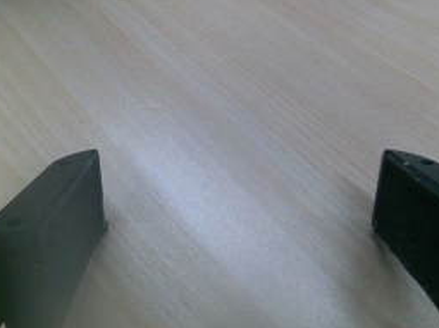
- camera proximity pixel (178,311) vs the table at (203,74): pixel (178,311)
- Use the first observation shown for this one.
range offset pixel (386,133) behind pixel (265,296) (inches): 1
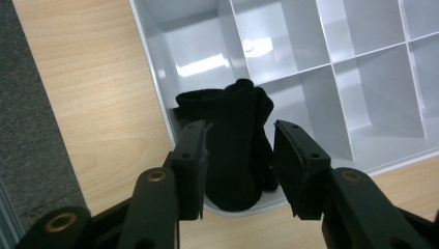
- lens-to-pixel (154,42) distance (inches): 6
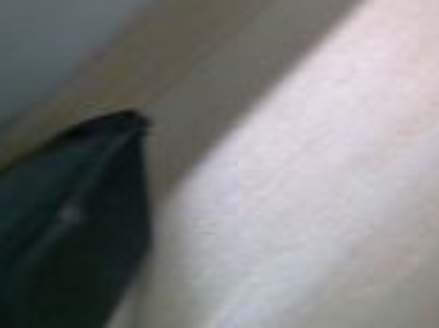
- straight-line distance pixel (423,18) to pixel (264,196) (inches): 2
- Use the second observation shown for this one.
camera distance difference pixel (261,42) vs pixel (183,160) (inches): 6
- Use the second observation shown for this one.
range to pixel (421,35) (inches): 9
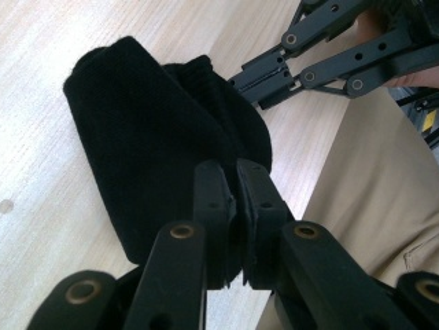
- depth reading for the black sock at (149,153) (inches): 5
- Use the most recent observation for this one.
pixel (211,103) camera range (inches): 5
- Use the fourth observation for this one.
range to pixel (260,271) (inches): 3
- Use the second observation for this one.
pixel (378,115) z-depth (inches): 9
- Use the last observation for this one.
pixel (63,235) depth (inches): 5
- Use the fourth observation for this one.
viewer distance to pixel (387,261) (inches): 13
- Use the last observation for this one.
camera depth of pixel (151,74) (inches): 4
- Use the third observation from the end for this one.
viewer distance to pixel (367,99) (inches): 9
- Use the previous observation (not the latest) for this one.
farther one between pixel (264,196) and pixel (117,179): pixel (264,196)
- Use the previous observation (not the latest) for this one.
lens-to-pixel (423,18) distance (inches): 4
